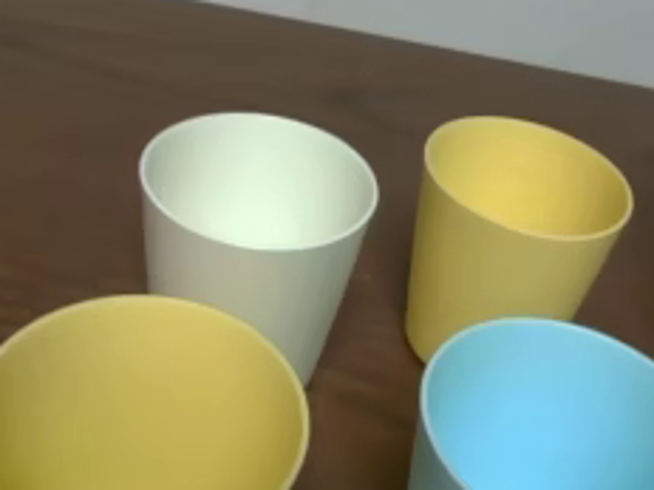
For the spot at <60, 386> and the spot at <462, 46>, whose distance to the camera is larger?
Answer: The spot at <462, 46>
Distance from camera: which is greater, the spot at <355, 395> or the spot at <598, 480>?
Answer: The spot at <355, 395>
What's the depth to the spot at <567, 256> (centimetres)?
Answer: 29.9 cm
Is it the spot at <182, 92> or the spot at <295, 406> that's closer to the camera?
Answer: The spot at <295, 406>
